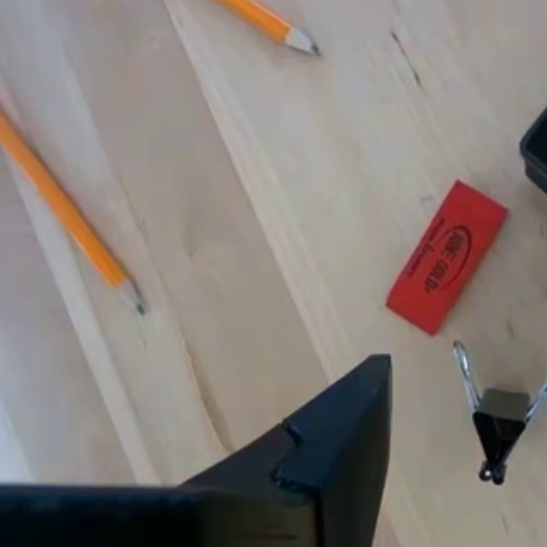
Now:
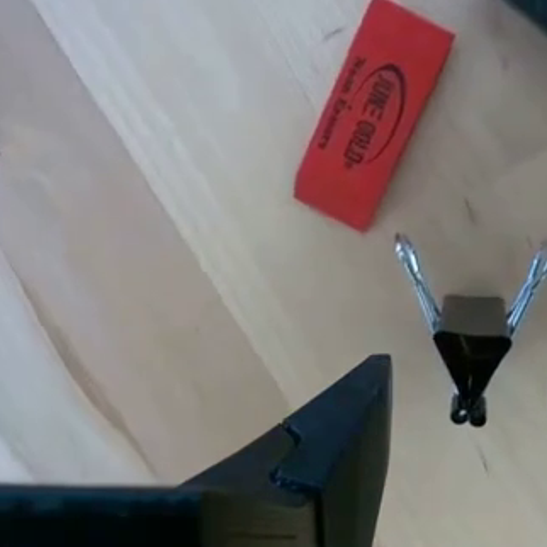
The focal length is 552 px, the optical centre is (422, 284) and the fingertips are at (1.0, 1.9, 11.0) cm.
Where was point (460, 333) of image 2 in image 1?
[493, 416]
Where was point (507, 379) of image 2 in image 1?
[527, 461]
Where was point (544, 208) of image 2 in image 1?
out of view
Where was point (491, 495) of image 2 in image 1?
out of view
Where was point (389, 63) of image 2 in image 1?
[461, 225]
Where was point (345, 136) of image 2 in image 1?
[427, 269]
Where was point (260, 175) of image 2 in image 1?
[364, 288]
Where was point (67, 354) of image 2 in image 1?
[207, 396]
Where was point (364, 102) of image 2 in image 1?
[442, 248]
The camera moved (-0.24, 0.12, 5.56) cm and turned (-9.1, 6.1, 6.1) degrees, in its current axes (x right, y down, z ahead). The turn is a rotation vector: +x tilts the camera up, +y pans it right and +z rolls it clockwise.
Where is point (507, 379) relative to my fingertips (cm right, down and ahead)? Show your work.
Match in image 1: (527, 461)
Lens distortion: small
Without the rotation = (527, 461) rotated by (9.1, -6.1, -6.1) degrees = (477, 358)
Parallax in x = 477 - 507 = -30 px
Pixels from centre = 477 - 422 = 55 px
Depth = (focal length * move right - pixels from centre * move ahead) / parallax = (552 * (-0.24) - 55 * 5.56) / (-30) = (-132.48 - 305.8) / (-30) = -438.28 / (-30) = 14.6 cm
Right of the camera = (x - centre x) * depth / focal length = (507 - 422) * 14.6 / 552 = 2.2 cm
Down from the camera = (y - centre y) * depth / focal length = (379 - 284) * 14.6 / 552 = 2.5 cm
Offset = (right, down, depth) - fingertips = (2.2, 2.5, 14.6) - (1.0, 1.9, 11.0) = (1.2, 0.6, 3.6) cm
Is that point where the fingertips would close? no
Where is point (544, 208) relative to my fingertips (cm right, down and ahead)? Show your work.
Match in image 1: out of view, so can't triangulate
Estimated depth ~ 13.5 cm
Right of the camera = (x - centre x) * depth / focal length = (544 - 422) * 13.5 / 552 = 3.0 cm
Down from the camera = (y - centre y) * depth / focal length = (208 - 284) * 13.5 / 552 = -1.9 cm
Offset = (right, down, depth) - fingertips = (3.0, -1.9, 13.5) - (1.0, 1.9, 11.0) = (2.0, -3.8, 2.5) cm
Is that point where the fingertips would close? no
